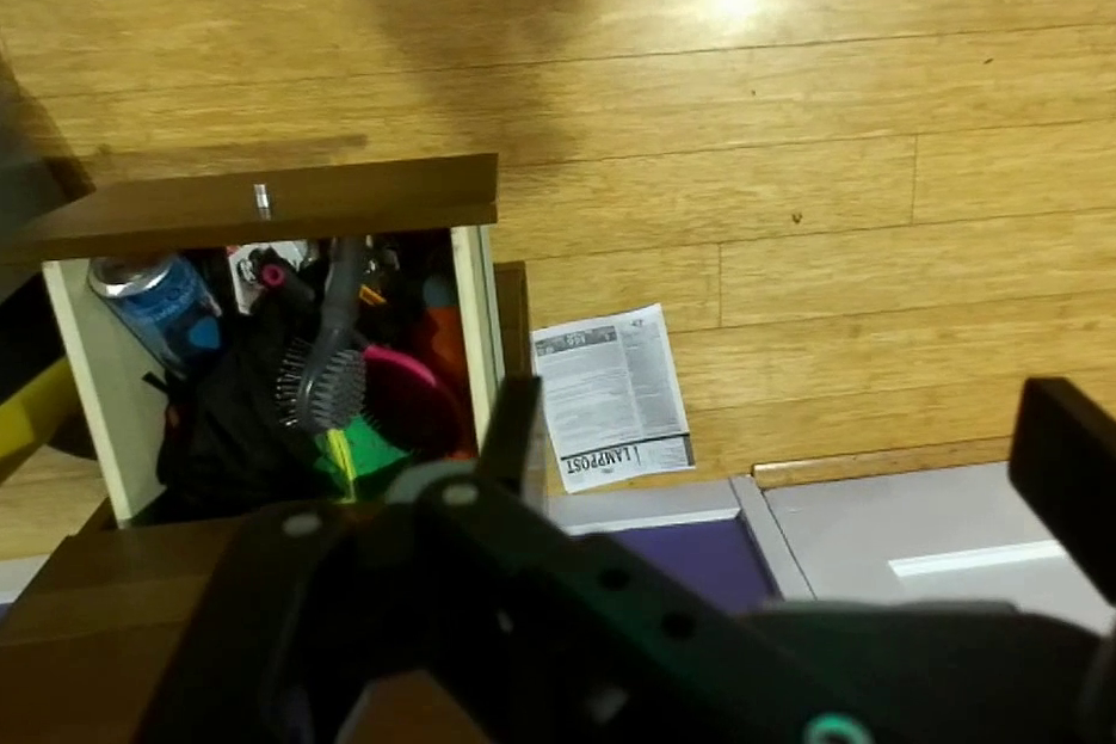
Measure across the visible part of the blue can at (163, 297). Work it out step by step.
True size ≈ 6.9 cm
Edges: (129, 329), (195, 269)
Apparent size = sqrt((195 - 129)^2 + (329 - 269)^2) = 89 px
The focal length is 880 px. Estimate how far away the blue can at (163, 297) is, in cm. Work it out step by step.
Depth = focal length * true size / apparent size = 880 * 6.9 / 89 = 68.2 cm
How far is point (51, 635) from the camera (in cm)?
56.7
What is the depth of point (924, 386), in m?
1.43
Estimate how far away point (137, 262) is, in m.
0.67
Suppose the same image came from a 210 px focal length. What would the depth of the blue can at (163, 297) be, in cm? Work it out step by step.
Depth = focal length * true size / apparent size = 210 * 6.9 / 89 = 16.3 cm
